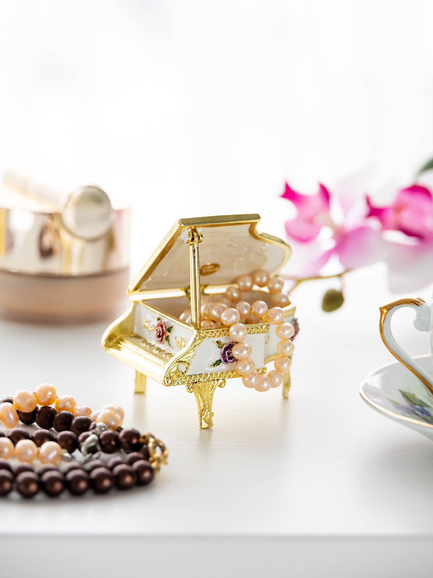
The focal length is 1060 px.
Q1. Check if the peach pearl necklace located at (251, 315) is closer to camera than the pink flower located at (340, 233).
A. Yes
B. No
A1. A

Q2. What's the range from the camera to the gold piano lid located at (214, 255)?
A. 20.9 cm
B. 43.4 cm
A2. B

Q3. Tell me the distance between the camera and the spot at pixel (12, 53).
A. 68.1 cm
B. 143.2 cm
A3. A

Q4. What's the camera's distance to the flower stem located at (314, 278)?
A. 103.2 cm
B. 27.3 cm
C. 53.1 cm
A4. C

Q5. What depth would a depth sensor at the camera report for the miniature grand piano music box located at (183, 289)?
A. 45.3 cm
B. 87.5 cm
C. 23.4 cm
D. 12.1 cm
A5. A

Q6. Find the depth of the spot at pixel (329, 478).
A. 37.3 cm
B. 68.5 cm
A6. A

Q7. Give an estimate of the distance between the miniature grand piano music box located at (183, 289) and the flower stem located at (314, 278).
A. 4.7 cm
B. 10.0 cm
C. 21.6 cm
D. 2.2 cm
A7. B

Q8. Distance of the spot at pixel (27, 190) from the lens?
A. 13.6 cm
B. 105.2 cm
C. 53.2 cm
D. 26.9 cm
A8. C

